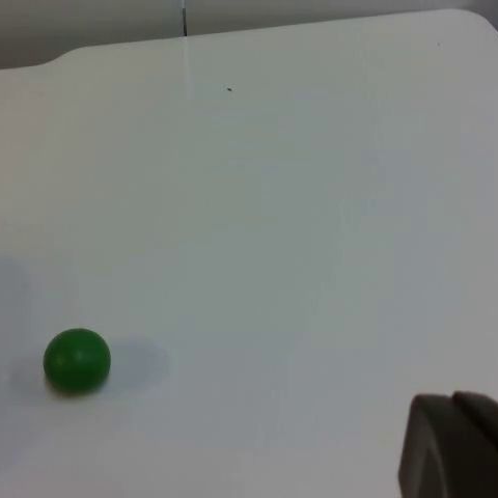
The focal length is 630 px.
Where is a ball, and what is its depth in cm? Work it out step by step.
Location: (78, 359)
Edges: (43, 362), (110, 362)
Span in the image = 110 − 43 = 67 px
Physical span ≈ 4.5 cm
Distance from the camera = focal length × physical span / span in the image = 630 × 4.5 / 67 = 42.3 cm
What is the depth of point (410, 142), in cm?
61.7
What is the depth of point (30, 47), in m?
0.78
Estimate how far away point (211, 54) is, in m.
0.73
